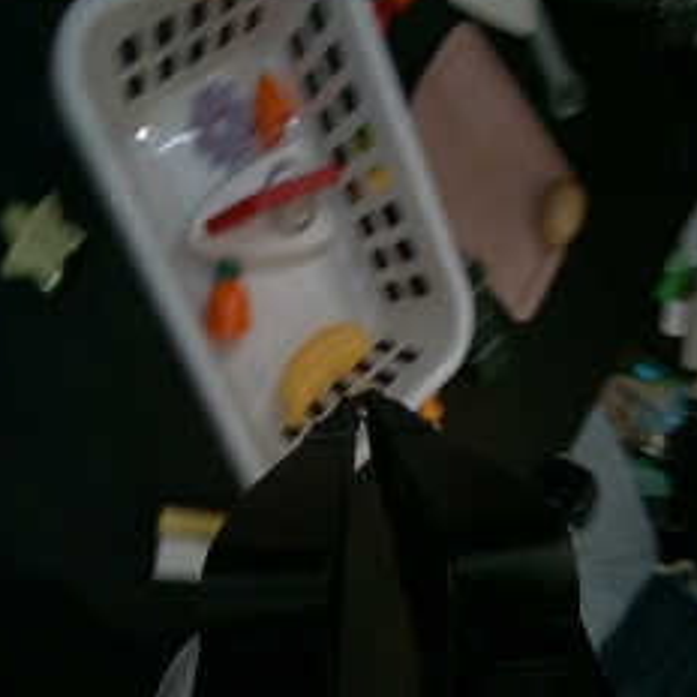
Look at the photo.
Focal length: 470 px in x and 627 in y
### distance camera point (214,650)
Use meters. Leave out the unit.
0.070

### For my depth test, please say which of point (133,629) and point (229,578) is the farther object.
point (133,629)

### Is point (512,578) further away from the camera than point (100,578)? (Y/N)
N

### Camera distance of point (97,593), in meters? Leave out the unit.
0.364

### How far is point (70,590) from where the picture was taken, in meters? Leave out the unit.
0.356

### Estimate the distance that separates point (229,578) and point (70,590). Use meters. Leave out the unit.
0.361

